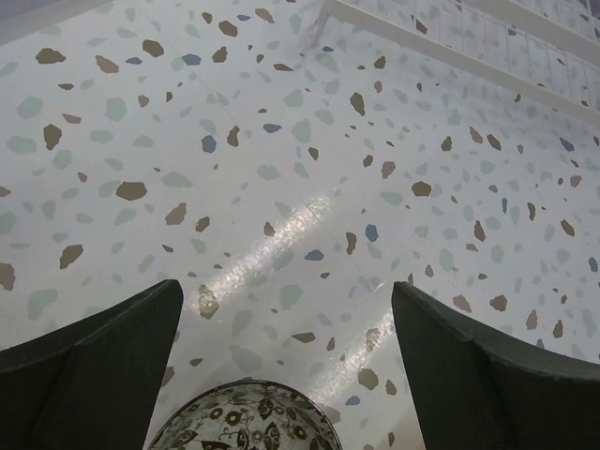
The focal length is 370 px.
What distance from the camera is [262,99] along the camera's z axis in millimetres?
326

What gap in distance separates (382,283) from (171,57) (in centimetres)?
26.6

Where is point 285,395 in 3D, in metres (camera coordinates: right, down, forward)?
(-0.012, 0.100, 0.219)

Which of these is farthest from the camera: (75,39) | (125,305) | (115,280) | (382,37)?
(382,37)

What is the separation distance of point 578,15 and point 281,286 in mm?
541

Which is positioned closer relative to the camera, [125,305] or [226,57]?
[125,305]

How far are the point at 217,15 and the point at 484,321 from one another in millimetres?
373

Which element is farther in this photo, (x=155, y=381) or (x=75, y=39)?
(x=75, y=39)

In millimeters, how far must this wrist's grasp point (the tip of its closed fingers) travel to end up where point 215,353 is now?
145

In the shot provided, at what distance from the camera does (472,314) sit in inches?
12.89

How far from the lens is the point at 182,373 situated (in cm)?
25.5

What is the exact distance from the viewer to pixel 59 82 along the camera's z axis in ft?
0.927

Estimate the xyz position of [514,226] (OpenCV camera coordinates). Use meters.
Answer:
(0.210, -0.002, 0.365)

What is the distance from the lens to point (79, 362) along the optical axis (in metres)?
0.080

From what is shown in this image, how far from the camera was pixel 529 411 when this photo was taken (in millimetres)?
60

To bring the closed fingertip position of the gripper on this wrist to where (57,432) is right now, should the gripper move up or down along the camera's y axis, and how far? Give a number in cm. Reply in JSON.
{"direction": "down", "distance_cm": 1.7}

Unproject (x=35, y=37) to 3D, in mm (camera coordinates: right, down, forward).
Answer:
(-214, -151, 286)

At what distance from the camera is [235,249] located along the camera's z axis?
286 mm

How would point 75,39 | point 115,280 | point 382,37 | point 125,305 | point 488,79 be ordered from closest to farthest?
1. point 125,305
2. point 115,280
3. point 75,39
4. point 382,37
5. point 488,79

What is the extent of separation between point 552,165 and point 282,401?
380 mm

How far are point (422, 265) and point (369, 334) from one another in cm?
7.9

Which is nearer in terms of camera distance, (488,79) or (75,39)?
(75,39)

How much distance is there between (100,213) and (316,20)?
0.898ft

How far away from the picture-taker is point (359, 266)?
31.0cm

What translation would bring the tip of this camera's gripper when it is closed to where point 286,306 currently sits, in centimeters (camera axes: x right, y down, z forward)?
(-0.7, 3.7, 13.8)

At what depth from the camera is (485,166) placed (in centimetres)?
37.5

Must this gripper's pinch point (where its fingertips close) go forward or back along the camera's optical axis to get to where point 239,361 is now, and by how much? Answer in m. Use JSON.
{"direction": "forward", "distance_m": 0.118}
